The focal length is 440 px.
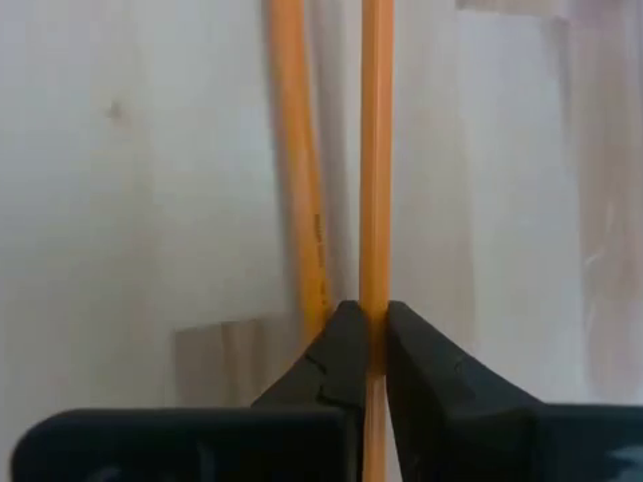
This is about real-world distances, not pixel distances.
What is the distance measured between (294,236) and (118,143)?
4.5cm

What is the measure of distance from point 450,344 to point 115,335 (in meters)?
0.07

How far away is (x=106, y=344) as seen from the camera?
98 millimetres

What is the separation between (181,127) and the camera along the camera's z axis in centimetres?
10.1

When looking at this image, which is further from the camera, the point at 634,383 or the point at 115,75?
the point at 634,383

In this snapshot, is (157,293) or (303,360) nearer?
(303,360)

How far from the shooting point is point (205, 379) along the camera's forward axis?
105 millimetres

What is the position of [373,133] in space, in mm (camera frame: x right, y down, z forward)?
(13, -27, 109)

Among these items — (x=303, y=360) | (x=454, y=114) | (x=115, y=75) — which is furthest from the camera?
(x=454, y=114)

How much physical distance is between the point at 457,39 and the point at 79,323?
123mm

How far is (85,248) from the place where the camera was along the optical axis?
96 mm

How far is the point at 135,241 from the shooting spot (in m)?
0.10

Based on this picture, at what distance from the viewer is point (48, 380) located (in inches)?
3.71

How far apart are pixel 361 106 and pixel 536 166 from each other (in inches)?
2.52

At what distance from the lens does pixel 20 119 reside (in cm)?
9.1

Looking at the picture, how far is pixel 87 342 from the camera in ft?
0.32

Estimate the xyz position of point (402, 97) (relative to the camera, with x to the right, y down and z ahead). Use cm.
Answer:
(2.2, -4.0, 12.0)

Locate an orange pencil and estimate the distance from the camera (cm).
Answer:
[375, 147], 10.9 cm
